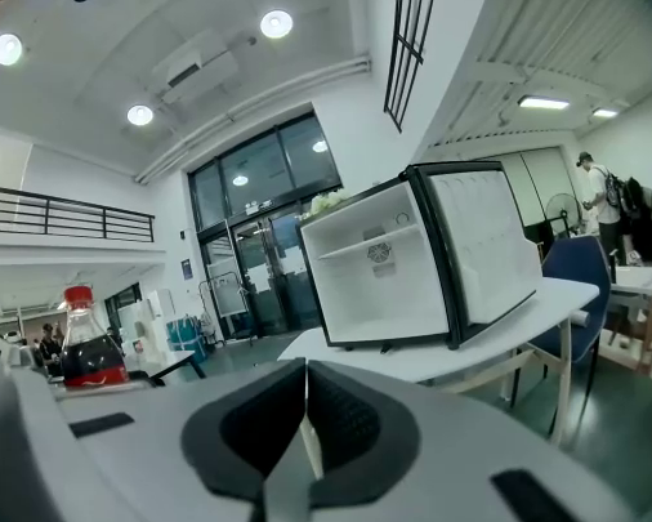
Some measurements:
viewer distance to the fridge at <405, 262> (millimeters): 723
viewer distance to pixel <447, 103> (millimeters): 1815
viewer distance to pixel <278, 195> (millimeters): 3879
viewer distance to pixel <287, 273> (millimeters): 3908
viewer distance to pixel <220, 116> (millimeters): 3278
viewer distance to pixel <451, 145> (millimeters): 3291
